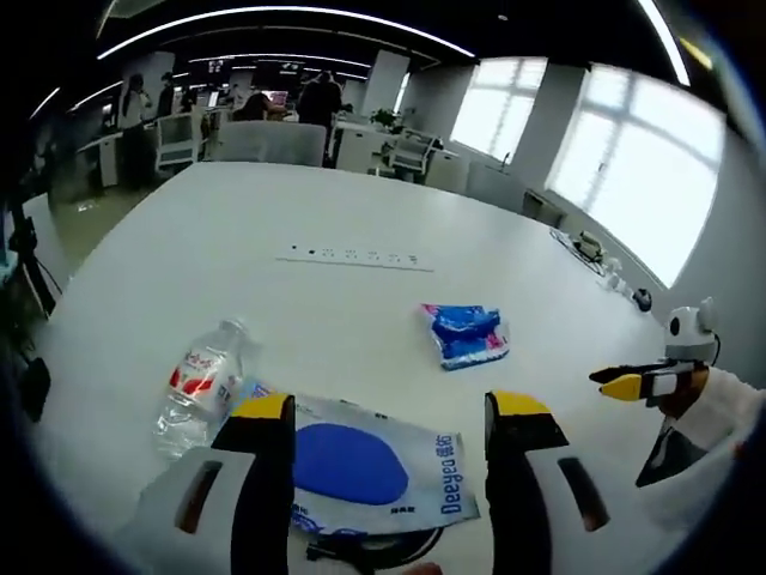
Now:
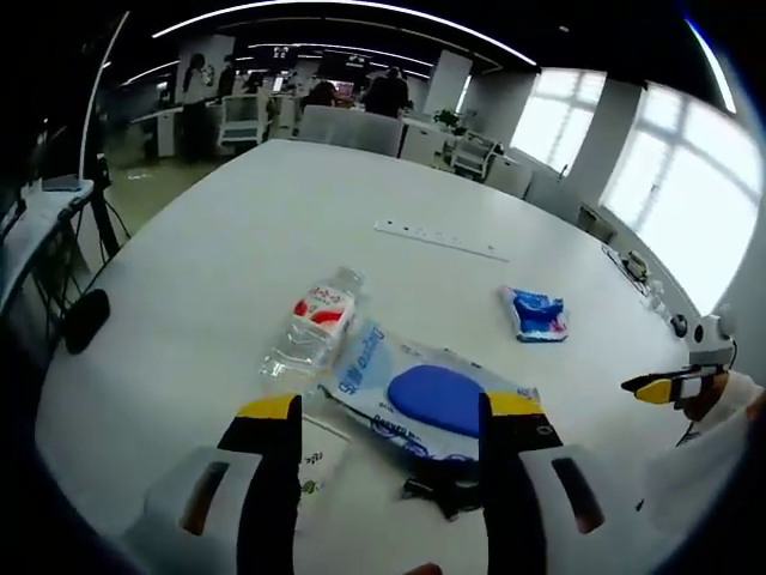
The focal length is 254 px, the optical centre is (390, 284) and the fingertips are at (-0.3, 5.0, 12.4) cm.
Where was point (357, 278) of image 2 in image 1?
[238, 332]
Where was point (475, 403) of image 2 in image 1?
[377, 463]
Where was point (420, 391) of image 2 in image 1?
[312, 457]
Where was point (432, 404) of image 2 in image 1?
[325, 471]
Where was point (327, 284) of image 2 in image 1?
[207, 342]
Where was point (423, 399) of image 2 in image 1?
[315, 466]
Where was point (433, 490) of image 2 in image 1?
[336, 554]
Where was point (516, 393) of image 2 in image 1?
[433, 442]
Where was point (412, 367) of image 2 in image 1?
[301, 428]
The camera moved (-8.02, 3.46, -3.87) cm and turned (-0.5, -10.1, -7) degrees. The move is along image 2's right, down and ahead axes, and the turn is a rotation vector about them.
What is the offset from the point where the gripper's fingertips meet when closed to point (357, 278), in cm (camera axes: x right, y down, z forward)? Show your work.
Match in image 1: (238, 332)
Lens distortion: too large to triangulate
Depth by eye ≈ 27.8 cm
Right of the camera = (x − centre x) × depth ÷ focal length = (357 − 390) × 27.8 ÷ 254 = -3.6 cm
Down from the camera = (y − centre y) × depth ÷ focal length = (278 − 284) × 27.8 ÷ 254 = -0.7 cm
From the fingertips = (right, down, depth) − fingertips = (-3.6, -0.7, 27.8) − (-0.3, 5.0, 12.4) = (-3.3, -5.7, 15.4) cm
Between the fingers? no
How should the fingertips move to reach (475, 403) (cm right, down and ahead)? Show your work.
Match in image 1: (377, 463)
Lens distortion: too large to triangulate
Depth by eye ≈ 21.4 cm
Right of the camera ≈ 8.2 cm
Down from the camera ≈ 11.3 cm
From the fingertips = (right, down, depth) − fingertips = (8.2, 11.3, 21.4) − (-0.3, 5.0, 12.4) = (8.5, 6.3, 9.0) cm
Between the fingers? no
